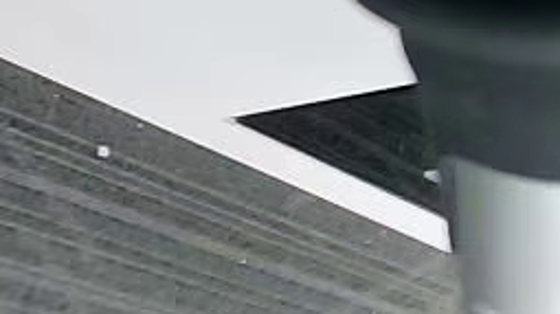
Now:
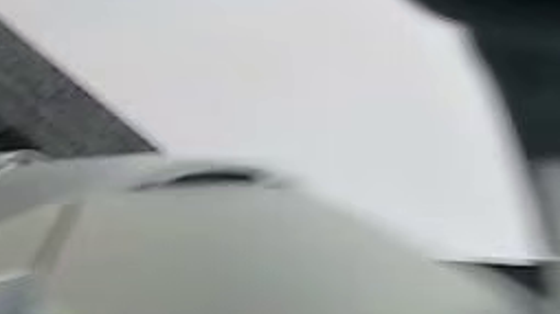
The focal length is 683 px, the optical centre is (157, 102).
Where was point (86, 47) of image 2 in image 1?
out of view
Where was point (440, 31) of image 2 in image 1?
out of view
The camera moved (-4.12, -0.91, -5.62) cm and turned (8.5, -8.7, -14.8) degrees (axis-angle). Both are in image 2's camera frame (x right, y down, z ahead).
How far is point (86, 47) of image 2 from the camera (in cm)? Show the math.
Same point in image 1: out of view, so can't triangulate
Depth ≈ 62.1 cm
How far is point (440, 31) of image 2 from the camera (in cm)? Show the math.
Same point in image 1: out of view, so can't triangulate
Depth ≈ 34.9 cm
